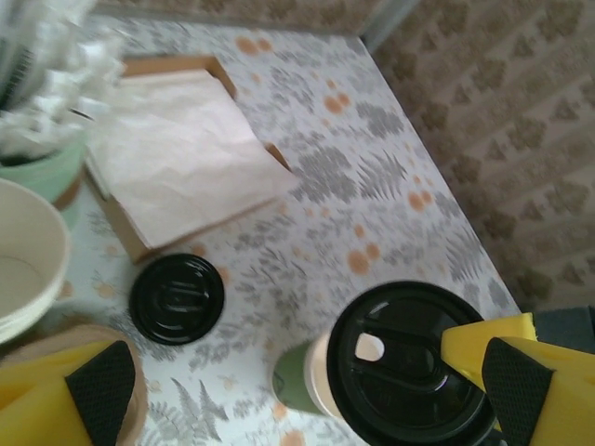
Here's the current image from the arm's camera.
From the camera's view, which side of the brown pulp cup carrier should I push, right or left, to slide it toward the black lid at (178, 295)?

left

To make the black lid bump the brown pulp cup carrier by a sideways shove, should the shove go rightward or leftward, as the camera sees it?

leftward

